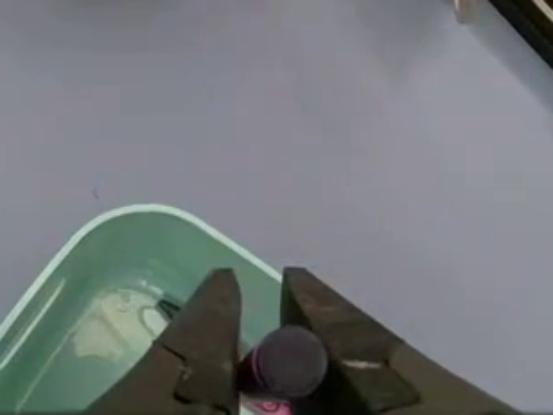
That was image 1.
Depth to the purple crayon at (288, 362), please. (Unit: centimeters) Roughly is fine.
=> approximately 7 cm
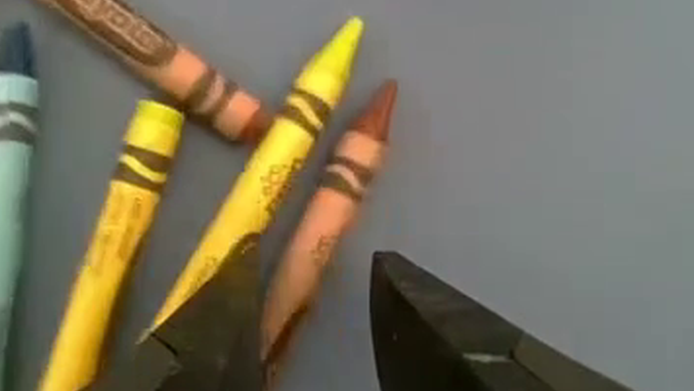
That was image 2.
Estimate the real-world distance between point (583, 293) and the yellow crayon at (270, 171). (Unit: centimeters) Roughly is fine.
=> approximately 7 cm
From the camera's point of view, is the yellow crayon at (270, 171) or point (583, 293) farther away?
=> point (583, 293)
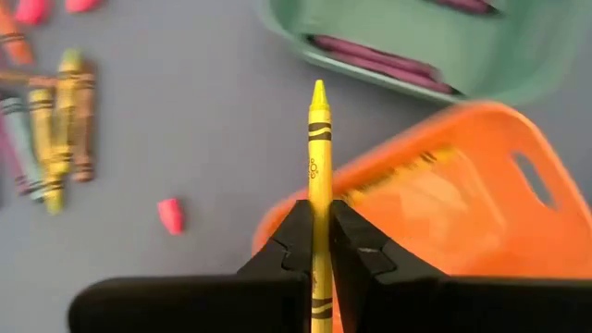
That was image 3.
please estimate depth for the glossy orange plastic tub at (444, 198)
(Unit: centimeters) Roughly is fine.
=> approximately 20 cm
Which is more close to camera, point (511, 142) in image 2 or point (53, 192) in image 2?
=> point (53, 192) in image 2
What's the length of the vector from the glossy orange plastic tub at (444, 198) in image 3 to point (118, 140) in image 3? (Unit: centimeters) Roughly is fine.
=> approximately 24 cm
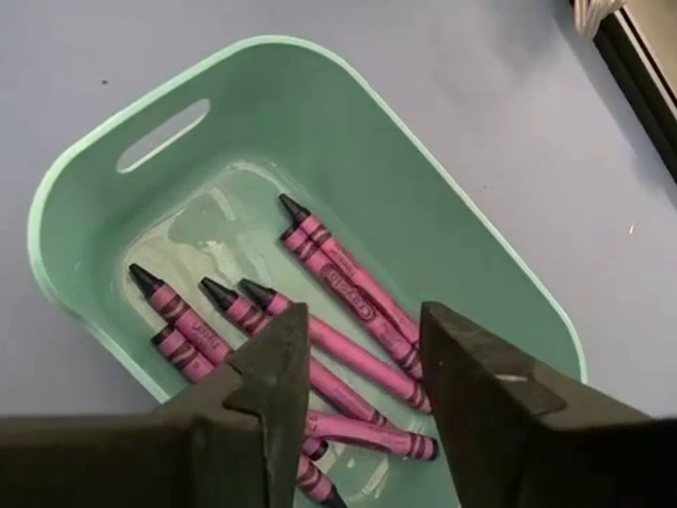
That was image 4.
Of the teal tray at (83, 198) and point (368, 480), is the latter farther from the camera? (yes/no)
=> yes
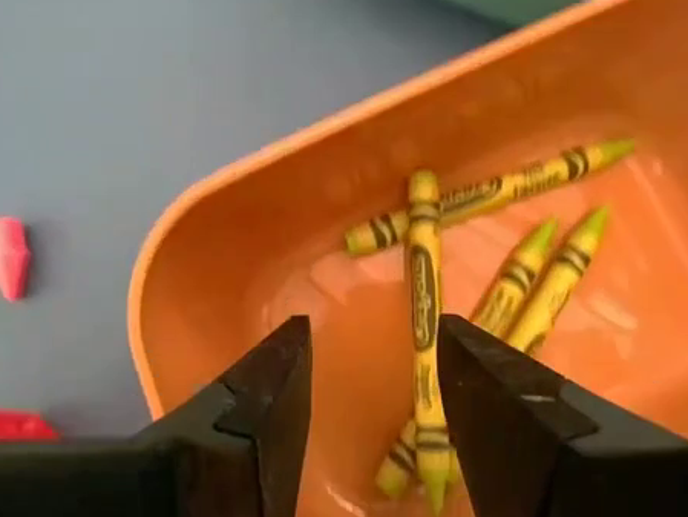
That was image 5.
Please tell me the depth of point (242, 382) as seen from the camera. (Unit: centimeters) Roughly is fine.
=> approximately 7 cm
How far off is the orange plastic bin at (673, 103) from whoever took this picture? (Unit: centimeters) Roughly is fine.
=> approximately 14 cm
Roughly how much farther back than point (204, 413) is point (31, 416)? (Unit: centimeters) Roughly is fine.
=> approximately 8 cm
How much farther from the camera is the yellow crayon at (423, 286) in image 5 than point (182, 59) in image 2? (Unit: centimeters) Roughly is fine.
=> 4 cm
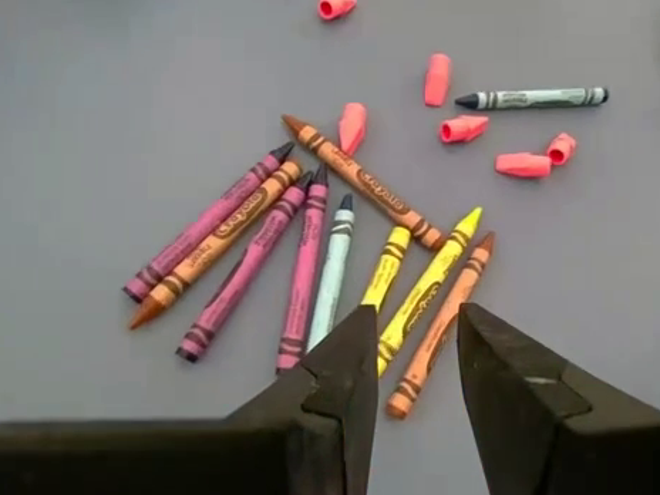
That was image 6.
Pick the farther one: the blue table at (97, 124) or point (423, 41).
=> point (423, 41)
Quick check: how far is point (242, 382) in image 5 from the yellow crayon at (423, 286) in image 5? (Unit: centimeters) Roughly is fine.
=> approximately 8 cm
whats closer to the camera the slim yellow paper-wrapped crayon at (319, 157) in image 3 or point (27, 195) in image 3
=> the slim yellow paper-wrapped crayon at (319, 157) in image 3
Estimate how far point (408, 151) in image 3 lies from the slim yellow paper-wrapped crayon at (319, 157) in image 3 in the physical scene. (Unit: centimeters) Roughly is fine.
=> approximately 11 cm
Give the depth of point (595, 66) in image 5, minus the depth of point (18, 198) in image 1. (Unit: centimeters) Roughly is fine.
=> -9 cm
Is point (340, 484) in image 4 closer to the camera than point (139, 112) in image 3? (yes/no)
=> yes
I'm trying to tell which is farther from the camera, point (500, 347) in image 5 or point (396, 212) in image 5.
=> point (396, 212) in image 5
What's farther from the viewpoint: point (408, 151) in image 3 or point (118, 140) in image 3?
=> point (118, 140) in image 3
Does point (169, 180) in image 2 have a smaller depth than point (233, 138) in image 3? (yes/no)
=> yes
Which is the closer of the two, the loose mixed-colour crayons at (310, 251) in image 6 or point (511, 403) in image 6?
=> point (511, 403) in image 6
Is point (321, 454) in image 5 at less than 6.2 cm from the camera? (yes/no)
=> no
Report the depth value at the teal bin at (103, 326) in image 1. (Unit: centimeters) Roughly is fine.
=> approximately 21 cm
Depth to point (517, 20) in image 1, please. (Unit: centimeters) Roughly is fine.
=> approximately 34 cm
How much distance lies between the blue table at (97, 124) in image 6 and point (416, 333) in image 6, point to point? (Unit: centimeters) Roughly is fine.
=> approximately 16 cm
